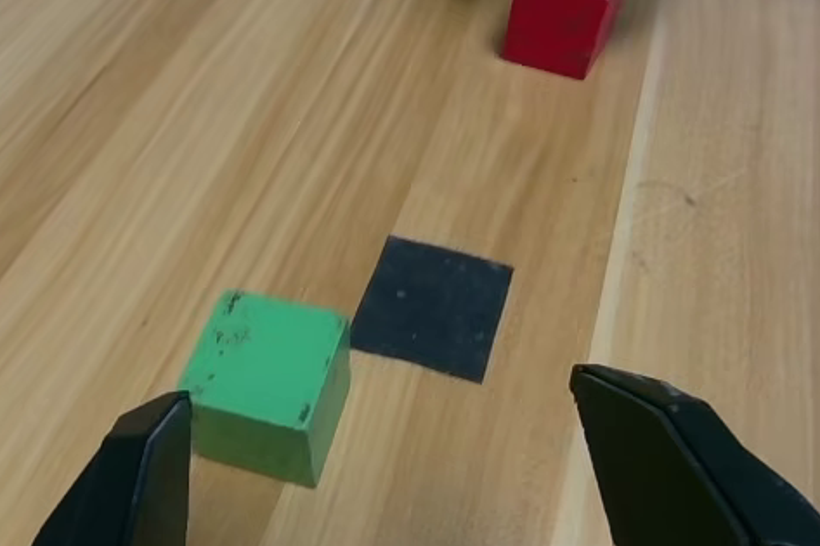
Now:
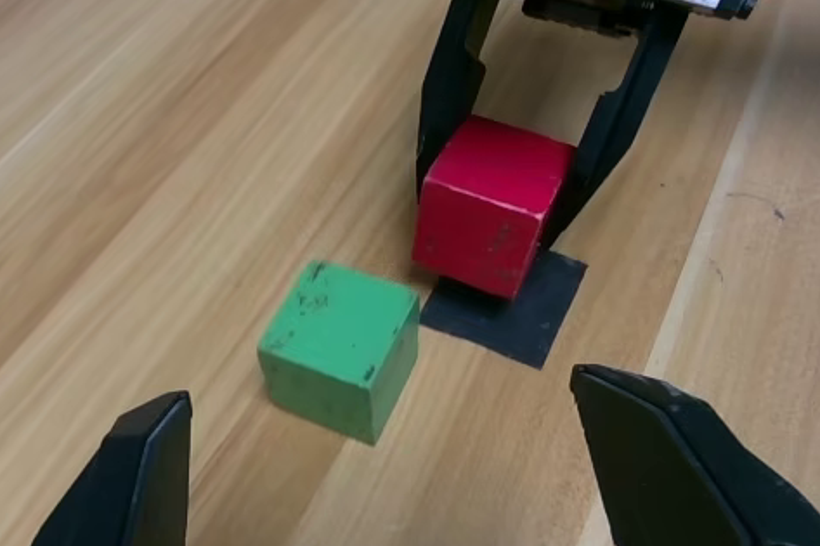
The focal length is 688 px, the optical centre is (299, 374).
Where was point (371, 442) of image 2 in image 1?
[312, 485]
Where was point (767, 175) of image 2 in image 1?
[673, 163]
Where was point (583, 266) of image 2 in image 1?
[509, 269]
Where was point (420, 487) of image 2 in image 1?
[371, 529]
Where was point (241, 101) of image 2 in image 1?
[128, 121]
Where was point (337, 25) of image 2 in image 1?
[223, 35]
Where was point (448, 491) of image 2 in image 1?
[401, 529]
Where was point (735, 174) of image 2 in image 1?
[643, 163]
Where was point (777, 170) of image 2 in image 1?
[682, 157]
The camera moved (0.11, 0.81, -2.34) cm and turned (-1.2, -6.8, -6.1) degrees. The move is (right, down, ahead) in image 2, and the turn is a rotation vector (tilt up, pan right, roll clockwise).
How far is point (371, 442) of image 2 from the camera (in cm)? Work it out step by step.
In image 1: (312, 485)
Lens distortion: small
Corrected for the turn = (312, 485) rotated by (1.2, 6.8, 6.1) degrees = (383, 476)
Parallax in y = 476 - 442 = 34 px
Pixels from centre = 476 - 374 = 102 px
Depth = (focal length × move down - pixels from centre × move ahead) / parallax = (688 × 0.81 - 102 × (-2.34)) / 34 = (557.28 - (-238.68)) / 34 = 795.96 / 34 = 23.4 cm
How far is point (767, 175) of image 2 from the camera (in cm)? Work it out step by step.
In image 1: (673, 163)
Lens distortion: small
Corrected for the turn = (673, 163) rotated by (1.2, 6.8, 6.1) degrees = (813, 179)
Parallax in x = 813 - 767 = 46 px
Pixels from centre = 813 - 299 = 514 px
Depth = (focal length × move right - pixels from centre × move ahead) / parallax = (688 × 0.11 - 514 × (-2.34)) / 46 = (75.68 - (-1202.76)) / 46 = 1278.44 / 46 = 27.8 cm
